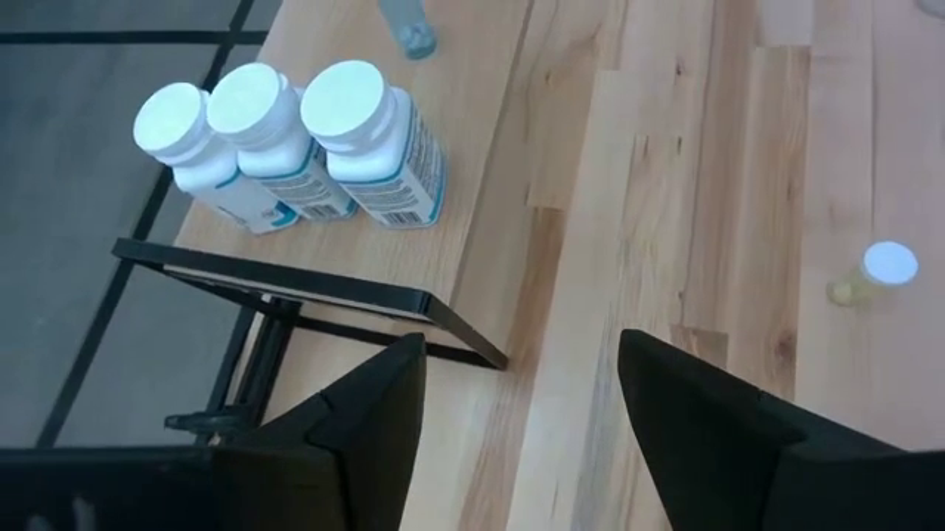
Suppose this picture is shown in an ordinary, unmirrored preview. Does the round whitish cap at x=346, y=101 appear on the left or right side of the small pale bottle at x=888, y=267?
=> Left.
Suppose a hand passes sideways just in front of the lens, blocking the round whitish cap at x=346, y=101 earlier than the small pale bottle at x=888, y=267. From which side, right or left, did it enter?
=> Left.
